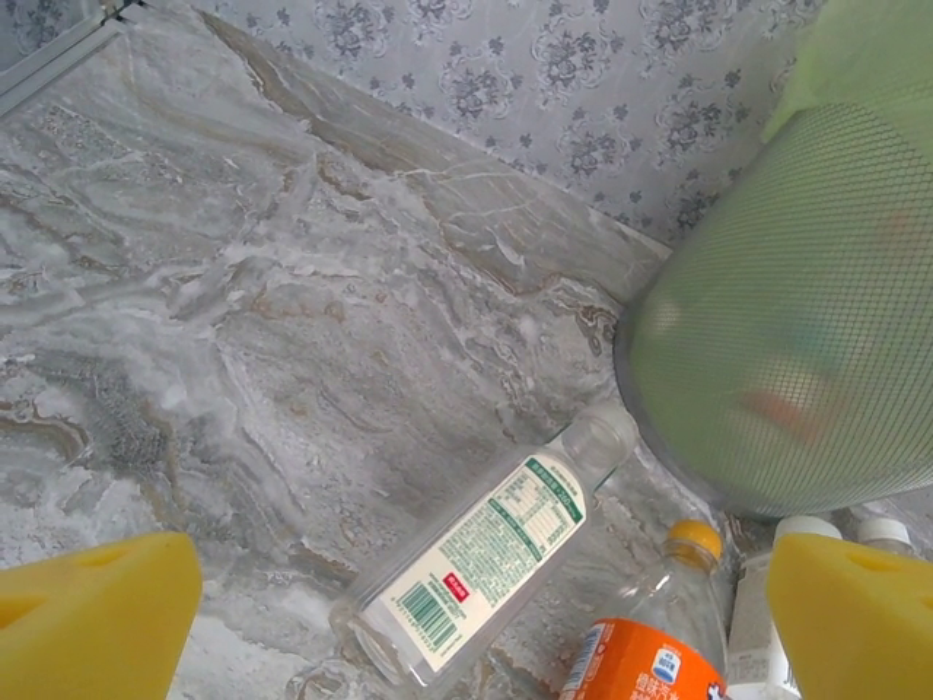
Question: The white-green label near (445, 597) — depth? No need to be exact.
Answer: about 24 cm

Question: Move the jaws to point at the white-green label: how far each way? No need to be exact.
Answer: left by 1 cm, down by 13 cm

